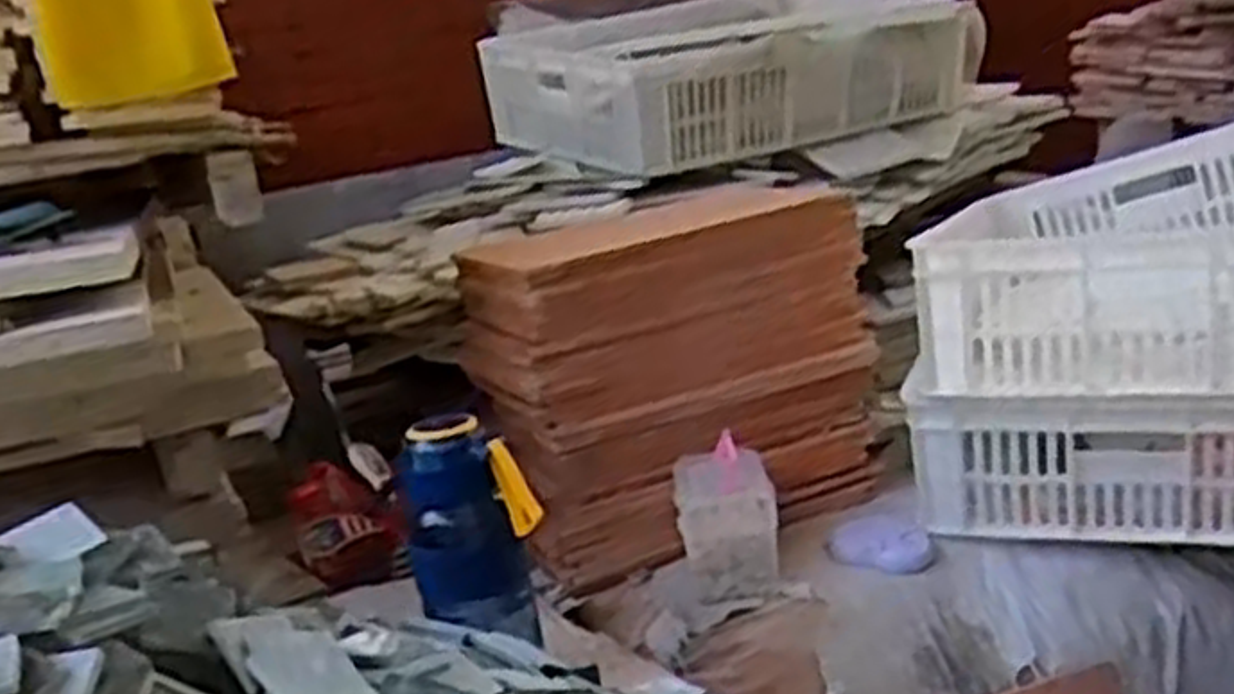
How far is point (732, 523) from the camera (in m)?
1.177
